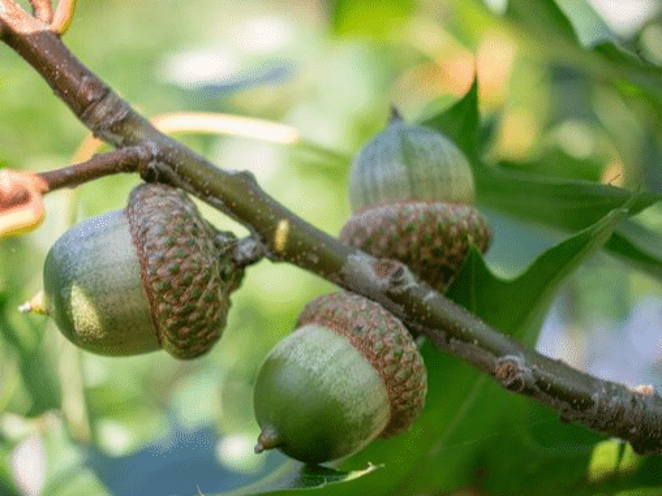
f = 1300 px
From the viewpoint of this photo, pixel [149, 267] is 14 centimetres away.
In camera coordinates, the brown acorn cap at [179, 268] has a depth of 14 centimetres.
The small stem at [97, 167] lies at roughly 13 centimetres from the camera.
